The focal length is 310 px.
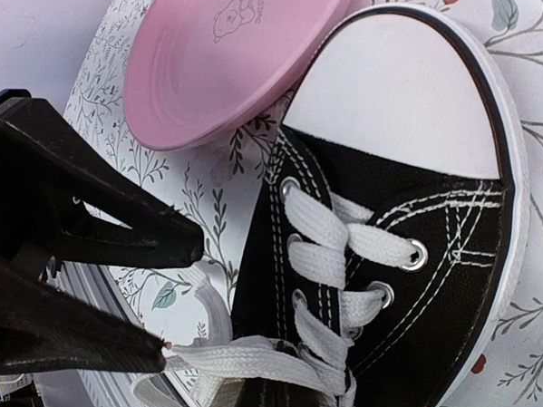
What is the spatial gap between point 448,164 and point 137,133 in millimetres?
172

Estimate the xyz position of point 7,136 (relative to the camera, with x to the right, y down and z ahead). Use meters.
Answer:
(-0.084, -0.021, 0.072)

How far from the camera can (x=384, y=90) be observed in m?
0.075

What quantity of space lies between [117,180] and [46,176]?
0.027m

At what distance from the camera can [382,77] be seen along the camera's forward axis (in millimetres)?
75

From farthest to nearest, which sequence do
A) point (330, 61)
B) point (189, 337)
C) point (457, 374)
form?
point (189, 337) → point (330, 61) → point (457, 374)

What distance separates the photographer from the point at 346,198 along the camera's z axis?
8.3 centimetres

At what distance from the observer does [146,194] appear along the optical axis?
0.085 meters

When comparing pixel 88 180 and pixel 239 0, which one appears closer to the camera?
pixel 88 180

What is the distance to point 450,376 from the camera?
0.066 m

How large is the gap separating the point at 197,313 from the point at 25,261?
98mm

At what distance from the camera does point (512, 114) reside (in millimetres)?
63

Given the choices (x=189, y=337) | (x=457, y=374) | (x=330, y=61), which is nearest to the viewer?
(x=457, y=374)

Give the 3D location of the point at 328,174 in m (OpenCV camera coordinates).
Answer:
(0.016, -0.008, 0.085)

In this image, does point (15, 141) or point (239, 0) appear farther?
point (239, 0)

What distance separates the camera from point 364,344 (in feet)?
0.273

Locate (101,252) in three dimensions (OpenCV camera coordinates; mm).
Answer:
(-64, 18, 103)

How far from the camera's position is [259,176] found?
0.149m

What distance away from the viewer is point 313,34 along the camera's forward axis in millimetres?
104

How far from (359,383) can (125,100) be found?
0.727 ft

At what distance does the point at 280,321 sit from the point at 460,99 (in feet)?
0.278

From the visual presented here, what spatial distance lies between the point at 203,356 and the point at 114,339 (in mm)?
30

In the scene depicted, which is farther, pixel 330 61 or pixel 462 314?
pixel 330 61
